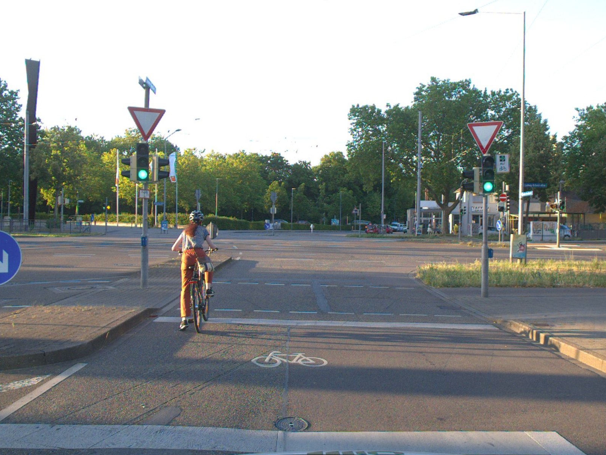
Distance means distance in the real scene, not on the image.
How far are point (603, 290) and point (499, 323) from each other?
20.6ft

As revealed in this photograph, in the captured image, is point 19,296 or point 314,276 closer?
point 19,296

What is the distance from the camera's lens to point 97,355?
724cm

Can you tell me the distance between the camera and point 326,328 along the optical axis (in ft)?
31.3

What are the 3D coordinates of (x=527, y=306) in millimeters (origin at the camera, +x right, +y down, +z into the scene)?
(4556, 1520, 12287)

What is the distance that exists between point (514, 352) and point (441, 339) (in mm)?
1179

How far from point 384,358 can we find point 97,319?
4306mm

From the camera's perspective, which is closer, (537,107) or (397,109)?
(537,107)

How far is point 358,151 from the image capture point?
65732 millimetres

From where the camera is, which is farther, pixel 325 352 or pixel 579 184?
pixel 579 184

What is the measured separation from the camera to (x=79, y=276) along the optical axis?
17.2 metres

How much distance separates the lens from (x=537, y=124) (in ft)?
191

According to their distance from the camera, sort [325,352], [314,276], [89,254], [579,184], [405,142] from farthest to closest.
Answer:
[579,184] > [405,142] > [89,254] > [314,276] > [325,352]

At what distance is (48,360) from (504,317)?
734 cm

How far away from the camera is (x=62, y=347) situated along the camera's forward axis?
7065mm

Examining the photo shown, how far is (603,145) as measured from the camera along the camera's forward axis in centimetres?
5968

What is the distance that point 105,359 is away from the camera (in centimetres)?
714

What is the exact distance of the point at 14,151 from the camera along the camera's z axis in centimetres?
7047

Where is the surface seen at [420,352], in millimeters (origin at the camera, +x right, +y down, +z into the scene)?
(1489, 1515, 7722)

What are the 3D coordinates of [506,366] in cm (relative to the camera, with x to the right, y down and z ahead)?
(233, 151, 694)

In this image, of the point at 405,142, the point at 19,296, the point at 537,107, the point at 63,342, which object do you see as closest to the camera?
the point at 63,342

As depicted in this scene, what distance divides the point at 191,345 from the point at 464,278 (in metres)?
11.1

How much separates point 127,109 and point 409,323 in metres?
7.86
